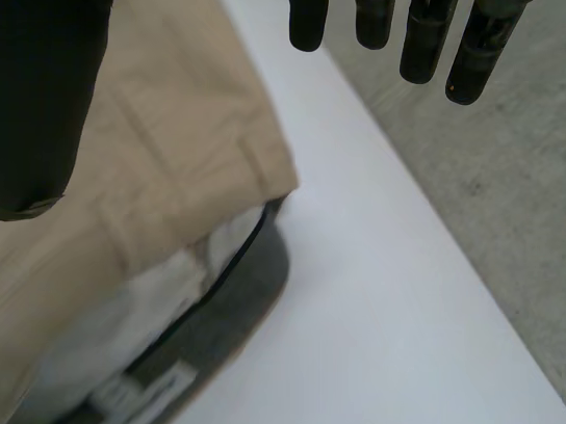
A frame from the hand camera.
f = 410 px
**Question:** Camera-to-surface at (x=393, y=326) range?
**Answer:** 42.9 centimetres from the camera.

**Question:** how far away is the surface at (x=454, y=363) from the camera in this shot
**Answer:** About 46.2 centimetres from the camera.

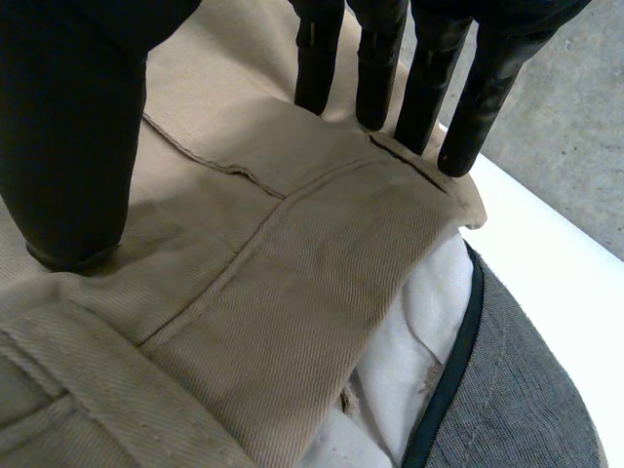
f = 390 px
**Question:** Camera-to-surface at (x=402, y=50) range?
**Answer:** 55.8 centimetres from the camera.

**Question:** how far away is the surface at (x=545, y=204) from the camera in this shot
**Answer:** About 45.8 centimetres from the camera.

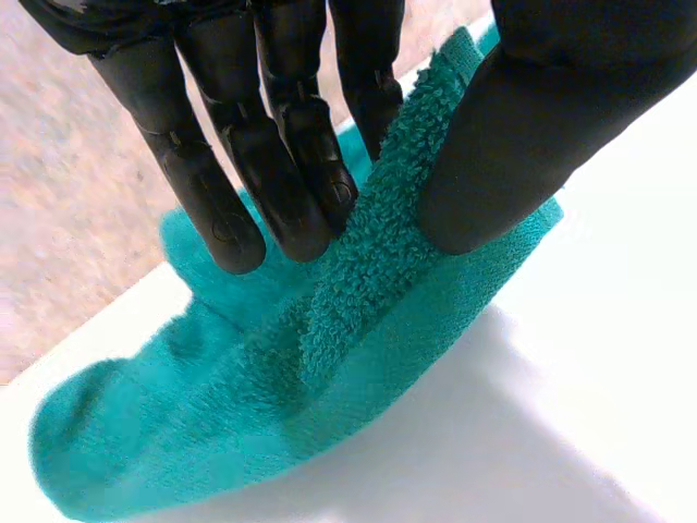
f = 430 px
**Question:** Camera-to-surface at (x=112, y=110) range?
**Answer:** 47.8 centimetres from the camera.

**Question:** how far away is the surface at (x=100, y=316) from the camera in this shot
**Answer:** About 51.0 centimetres from the camera.

